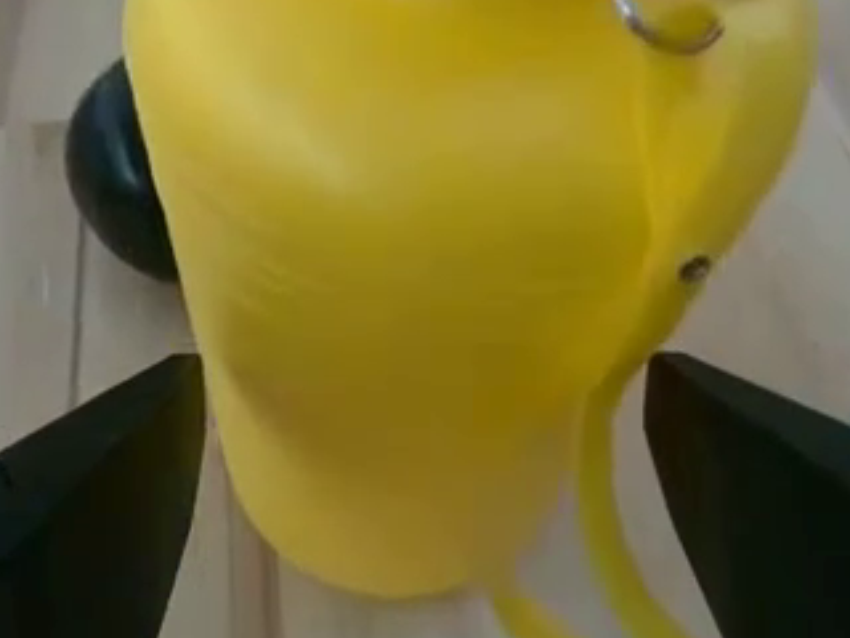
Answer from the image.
to point at the yellow bottle how must the gripper move in left right and up down
Measure in cm. 0.1 centimetres right; 4.8 centimetres up
My fingers vs the black ball: how far apart, left to right? Measure in cm. 6.3 centimetres left
If the hand keeps moving straight where it points, how far until the fingertips are level with the black ball? Measure in cm. Around 8.3 centimetres
Camera distance of the yellow bottle? Measure in cm. Around 8.0 centimetres
